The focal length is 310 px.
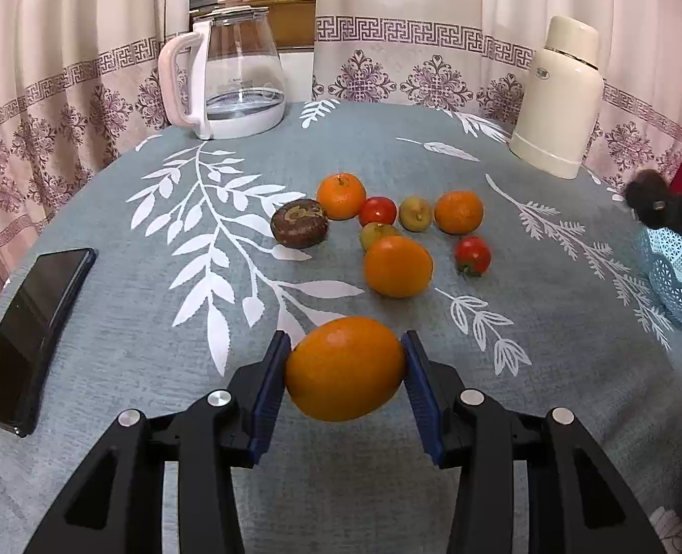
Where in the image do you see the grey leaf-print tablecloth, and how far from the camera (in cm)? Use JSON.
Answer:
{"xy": [143, 360], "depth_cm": 14.6}

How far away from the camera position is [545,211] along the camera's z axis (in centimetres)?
27.8

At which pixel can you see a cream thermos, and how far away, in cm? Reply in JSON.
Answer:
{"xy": [557, 96], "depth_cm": 29.9}

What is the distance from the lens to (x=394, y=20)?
1.430 feet

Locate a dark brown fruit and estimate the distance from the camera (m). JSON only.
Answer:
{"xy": [299, 223], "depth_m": 0.213}

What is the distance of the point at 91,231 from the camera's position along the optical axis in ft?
0.728

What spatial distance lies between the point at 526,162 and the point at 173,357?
0.484 meters

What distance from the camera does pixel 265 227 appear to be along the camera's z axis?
23.7 centimetres

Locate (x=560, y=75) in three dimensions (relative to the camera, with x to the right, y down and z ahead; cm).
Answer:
(30.0, -26.9, 27.8)

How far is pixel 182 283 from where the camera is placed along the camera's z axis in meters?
0.191

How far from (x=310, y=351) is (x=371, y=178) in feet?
0.770

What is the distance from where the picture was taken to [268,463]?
11.7 cm

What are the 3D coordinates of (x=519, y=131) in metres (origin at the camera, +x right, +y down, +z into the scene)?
(0.276, -0.221, 0.386)

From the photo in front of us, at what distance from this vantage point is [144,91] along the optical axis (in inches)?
17.88

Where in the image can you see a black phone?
[34, 335]

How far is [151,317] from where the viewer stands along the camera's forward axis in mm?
168

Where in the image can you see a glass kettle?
(235, 81)

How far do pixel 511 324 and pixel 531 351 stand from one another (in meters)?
0.023

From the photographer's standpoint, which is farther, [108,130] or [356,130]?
[108,130]

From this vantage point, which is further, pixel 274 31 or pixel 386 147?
pixel 274 31

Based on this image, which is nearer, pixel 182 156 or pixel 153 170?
pixel 153 170

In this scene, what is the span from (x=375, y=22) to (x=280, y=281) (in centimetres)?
54.4
